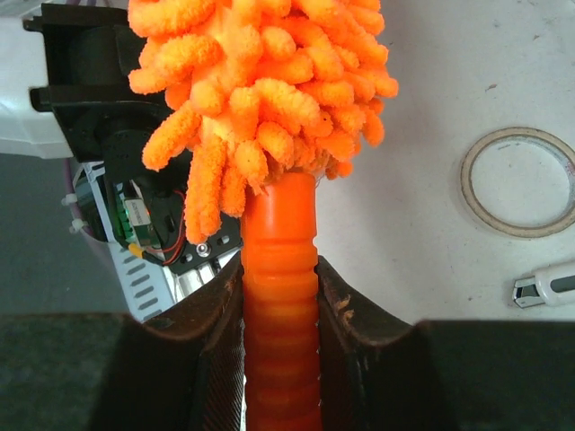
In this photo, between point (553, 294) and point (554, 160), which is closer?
point (553, 294)

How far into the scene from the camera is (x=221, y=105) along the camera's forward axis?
100 mm

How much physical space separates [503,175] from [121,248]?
333mm

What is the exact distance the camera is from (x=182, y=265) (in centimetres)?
30.0

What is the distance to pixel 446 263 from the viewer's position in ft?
0.918

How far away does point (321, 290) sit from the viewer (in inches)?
4.35

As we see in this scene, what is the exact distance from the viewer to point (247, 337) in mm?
114

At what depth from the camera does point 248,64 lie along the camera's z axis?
96mm

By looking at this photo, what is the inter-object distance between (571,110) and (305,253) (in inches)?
12.22

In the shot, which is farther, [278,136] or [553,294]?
[553,294]

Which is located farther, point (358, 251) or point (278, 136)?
point (358, 251)

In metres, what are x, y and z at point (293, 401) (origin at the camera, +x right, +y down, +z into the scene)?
(0.002, 0.055, 0.107)

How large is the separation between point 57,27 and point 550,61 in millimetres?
373

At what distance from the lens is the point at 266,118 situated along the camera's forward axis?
0.103m

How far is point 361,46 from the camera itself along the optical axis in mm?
117

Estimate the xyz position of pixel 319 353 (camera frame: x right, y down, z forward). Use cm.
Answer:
(1.0, 4.2, 11.2)

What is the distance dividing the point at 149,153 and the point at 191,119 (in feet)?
0.053
